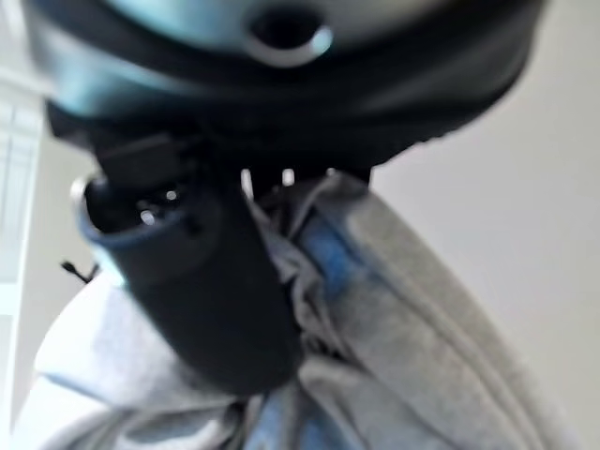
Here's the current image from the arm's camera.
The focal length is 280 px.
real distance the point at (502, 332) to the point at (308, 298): 0.453 meters.
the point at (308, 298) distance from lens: 0.078 meters.
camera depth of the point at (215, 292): 0.061 meters.
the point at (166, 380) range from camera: 0.079 meters.
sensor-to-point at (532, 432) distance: 0.078 meters.
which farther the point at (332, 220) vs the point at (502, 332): The point at (502, 332).
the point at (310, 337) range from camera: 0.080 meters.
